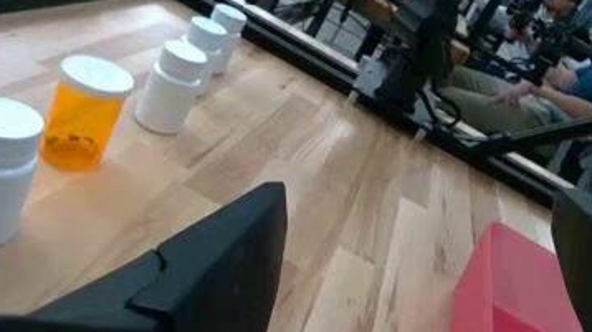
Input: Of the spot at (215, 134) and the spot at (45, 212), which one is farther from the camera?
Output: The spot at (215, 134)
Input: What is the Euclidean distance between the spot at (409, 35) and the spot at (215, 134)? Report lengths in mm.
Output: 326 mm
Input: what depth is the spot at (20, 0) at
Report lengths in mm.
Output: 536 mm
Input: Let me know the depth of the spot at (450, 152). Report lengths in mm.
Output: 750 mm
